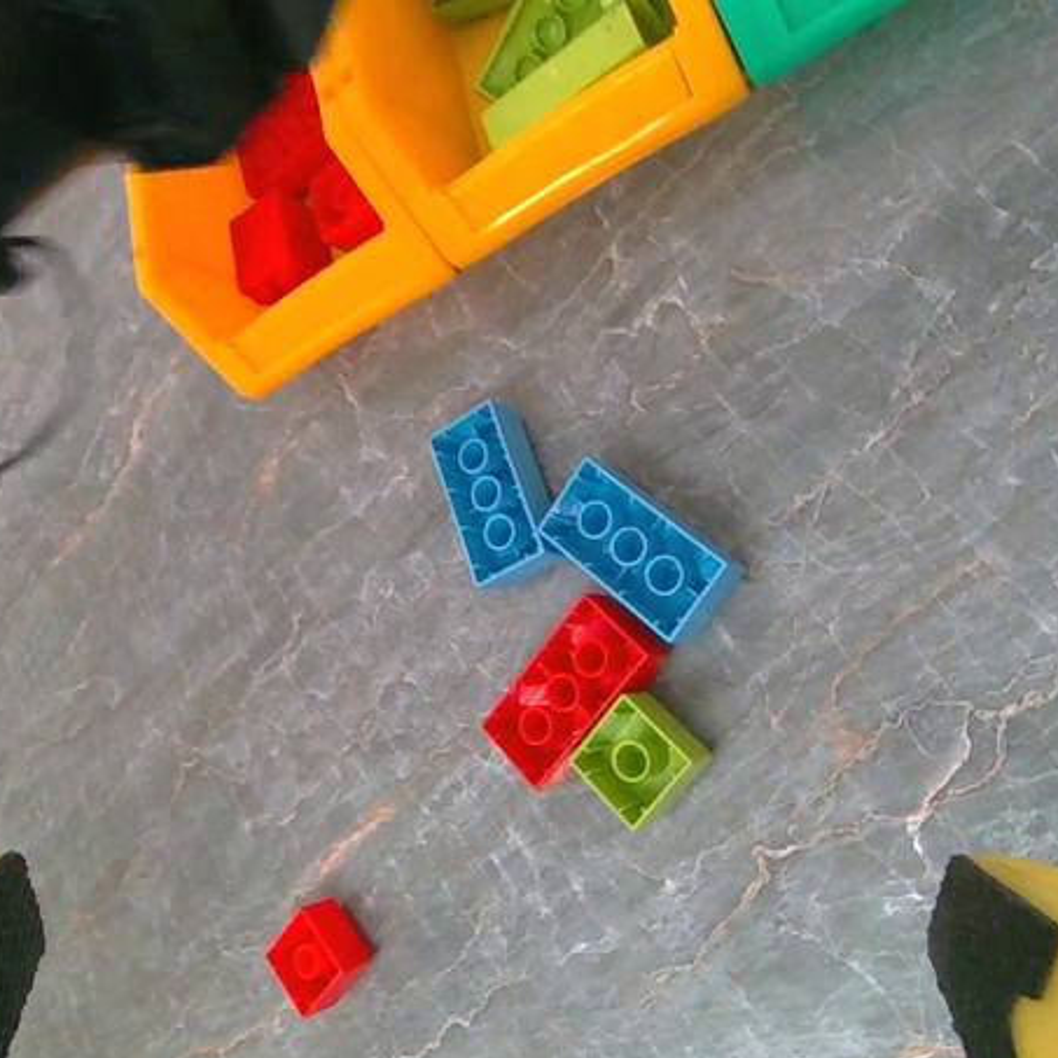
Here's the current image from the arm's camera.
Of the small red brick @ column 323, row 954 and the long red brick @ column 568, row 683, the one sitting further away is the small red brick.
To fit around the small red brick @ column 323, row 954, the fingers should spread 4.1 cm.
The camera's distance to the small lime brick @ column 638, row 757 comes out to 30.5 cm.
Going straight from the long red brick @ column 568, row 683 to the small red brick @ column 323, row 954 covers 15.9 cm.
